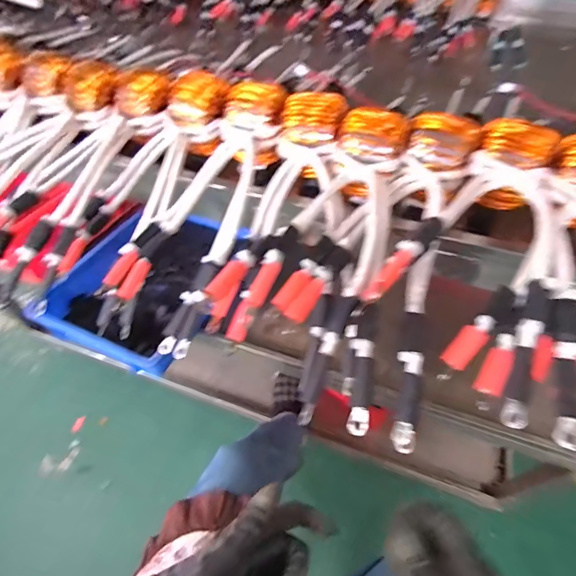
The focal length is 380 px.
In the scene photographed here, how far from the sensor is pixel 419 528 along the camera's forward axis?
28.2 cm

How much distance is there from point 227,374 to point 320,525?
0.816m

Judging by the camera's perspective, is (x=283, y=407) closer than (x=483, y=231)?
No

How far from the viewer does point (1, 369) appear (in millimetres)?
1331

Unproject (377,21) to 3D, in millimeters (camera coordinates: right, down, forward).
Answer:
(165, -491, 697)

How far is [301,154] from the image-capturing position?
394mm

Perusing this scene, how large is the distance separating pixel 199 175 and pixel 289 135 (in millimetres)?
106

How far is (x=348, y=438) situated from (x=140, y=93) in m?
0.857

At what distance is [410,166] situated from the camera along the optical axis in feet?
1.220

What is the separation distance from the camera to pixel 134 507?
110.5cm

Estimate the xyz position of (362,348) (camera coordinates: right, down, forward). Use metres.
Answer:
(0.052, 0.042, 0.267)

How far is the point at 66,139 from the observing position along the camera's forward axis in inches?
17.77

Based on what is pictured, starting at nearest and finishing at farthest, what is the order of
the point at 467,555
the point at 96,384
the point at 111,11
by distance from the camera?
the point at 467,555
the point at 111,11
the point at 96,384

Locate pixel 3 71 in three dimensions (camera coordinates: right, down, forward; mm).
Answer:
(-356, -271, 483)

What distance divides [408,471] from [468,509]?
0.191m

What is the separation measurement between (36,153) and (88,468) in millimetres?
1044

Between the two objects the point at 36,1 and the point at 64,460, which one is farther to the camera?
the point at 64,460

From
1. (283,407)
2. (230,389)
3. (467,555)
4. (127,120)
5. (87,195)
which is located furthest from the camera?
(230,389)

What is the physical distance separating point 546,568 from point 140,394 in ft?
4.134

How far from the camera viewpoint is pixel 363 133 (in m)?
0.379

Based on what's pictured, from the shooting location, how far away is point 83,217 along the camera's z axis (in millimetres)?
400

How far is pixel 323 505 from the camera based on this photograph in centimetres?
108.0

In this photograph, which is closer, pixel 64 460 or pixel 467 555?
pixel 467 555
